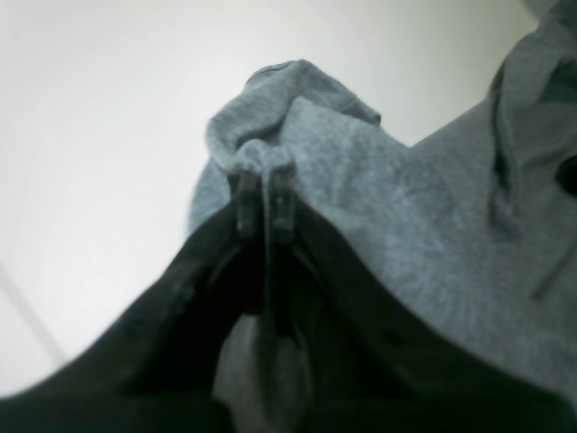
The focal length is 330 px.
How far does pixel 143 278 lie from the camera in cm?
15.1

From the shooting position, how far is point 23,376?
128mm

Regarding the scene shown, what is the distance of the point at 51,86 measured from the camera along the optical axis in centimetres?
16.2

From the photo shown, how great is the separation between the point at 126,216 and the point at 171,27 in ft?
0.383

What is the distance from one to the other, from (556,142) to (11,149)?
0.319m

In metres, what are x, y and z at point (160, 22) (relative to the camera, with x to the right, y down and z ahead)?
(-0.076, -0.114, 0.188)

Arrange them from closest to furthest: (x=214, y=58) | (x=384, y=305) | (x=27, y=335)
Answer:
1. (x=384, y=305)
2. (x=27, y=335)
3. (x=214, y=58)

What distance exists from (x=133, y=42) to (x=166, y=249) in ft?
0.394

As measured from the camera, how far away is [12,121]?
0.153 meters

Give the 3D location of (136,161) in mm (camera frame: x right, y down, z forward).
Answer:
(-79, -28, 165)

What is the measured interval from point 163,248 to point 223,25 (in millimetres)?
141

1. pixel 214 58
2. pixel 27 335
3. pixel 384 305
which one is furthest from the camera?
pixel 214 58

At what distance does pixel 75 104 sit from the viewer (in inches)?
6.42

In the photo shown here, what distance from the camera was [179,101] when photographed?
179 mm

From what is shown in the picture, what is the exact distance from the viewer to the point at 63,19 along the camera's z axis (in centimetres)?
17.2

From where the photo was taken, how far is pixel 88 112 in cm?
16.4

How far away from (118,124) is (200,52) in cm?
6.5

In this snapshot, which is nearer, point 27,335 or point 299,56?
point 27,335

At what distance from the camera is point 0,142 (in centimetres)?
14.9

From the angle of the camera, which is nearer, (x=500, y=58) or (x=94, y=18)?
(x=94, y=18)

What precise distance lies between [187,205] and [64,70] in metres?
0.098

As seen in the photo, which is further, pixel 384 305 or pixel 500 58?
pixel 500 58

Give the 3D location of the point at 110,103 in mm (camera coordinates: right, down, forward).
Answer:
(-95, -60, 168)
